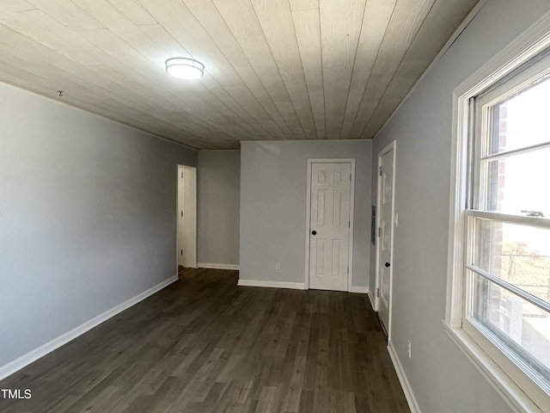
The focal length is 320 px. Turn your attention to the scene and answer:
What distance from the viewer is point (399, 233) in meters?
2.87

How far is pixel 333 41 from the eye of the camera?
1.73m

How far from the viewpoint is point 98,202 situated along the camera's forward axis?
3.54 meters

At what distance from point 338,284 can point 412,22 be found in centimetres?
411

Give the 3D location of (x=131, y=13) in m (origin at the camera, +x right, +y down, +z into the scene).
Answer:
(-0.67, -0.90, 1.49)

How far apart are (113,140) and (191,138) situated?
1257 mm

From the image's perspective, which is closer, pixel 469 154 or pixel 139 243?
pixel 469 154

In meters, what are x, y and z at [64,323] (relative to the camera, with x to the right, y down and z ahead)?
(-2.05, 1.14, 3.10)

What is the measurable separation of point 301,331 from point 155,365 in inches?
59.8

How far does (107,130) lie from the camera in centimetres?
367

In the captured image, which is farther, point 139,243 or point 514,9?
point 139,243

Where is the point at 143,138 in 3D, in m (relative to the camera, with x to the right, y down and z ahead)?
(-1.80, -0.92, 4.36)

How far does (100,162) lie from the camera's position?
356 cm

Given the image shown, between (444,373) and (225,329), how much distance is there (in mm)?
2402

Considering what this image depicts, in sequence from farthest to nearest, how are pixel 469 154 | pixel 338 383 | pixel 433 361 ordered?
pixel 338 383
pixel 433 361
pixel 469 154

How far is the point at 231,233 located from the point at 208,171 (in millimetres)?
1281

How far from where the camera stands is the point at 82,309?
3348mm

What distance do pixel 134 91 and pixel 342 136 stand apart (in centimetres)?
294

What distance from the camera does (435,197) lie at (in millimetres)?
1883

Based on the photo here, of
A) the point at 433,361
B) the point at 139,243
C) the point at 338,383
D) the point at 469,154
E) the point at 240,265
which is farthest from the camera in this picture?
the point at 240,265

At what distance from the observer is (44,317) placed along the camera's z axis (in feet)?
9.43

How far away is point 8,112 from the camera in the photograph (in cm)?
252

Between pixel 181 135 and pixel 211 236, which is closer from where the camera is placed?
pixel 181 135
